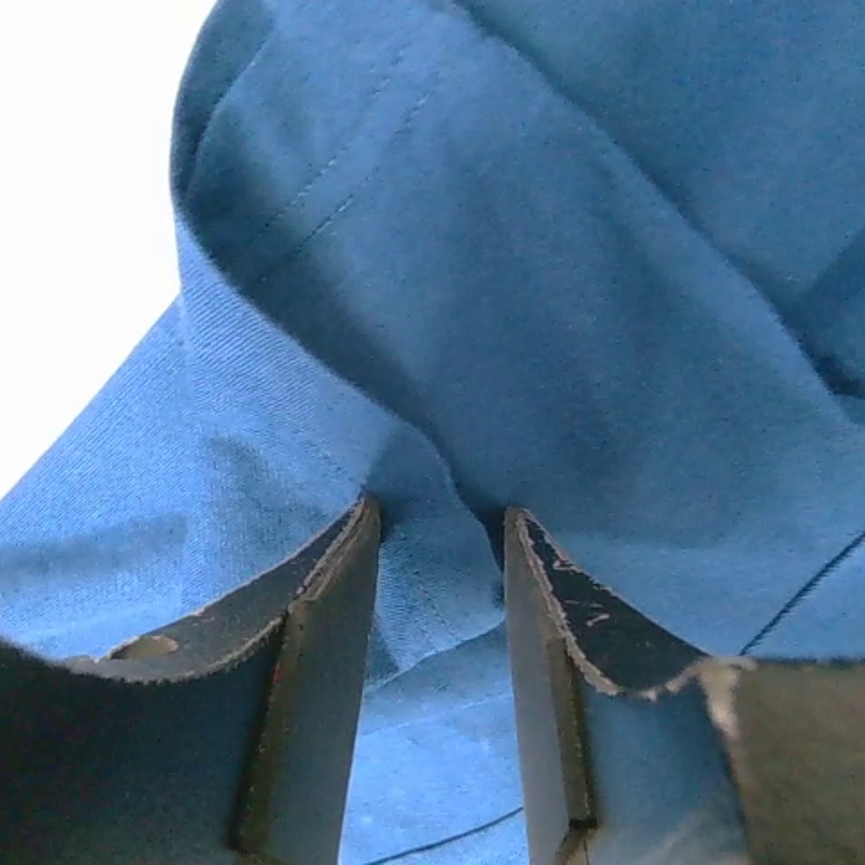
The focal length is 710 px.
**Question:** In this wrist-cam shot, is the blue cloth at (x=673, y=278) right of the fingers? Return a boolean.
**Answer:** true

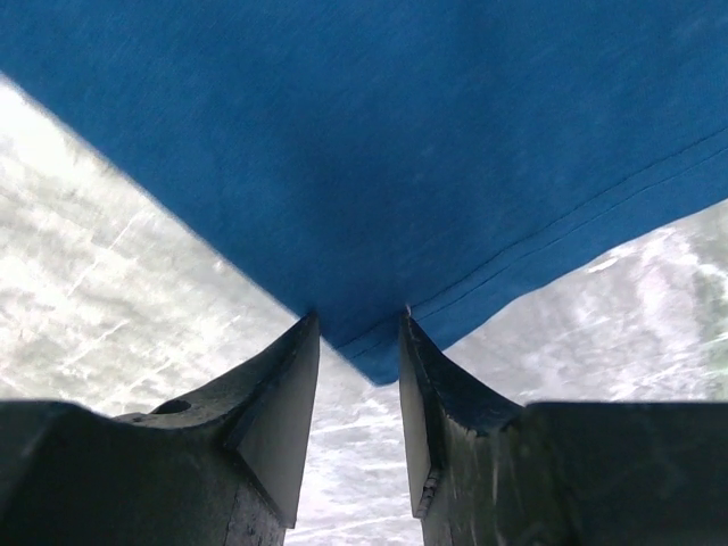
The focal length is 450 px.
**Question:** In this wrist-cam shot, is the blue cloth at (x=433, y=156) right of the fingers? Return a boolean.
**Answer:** true

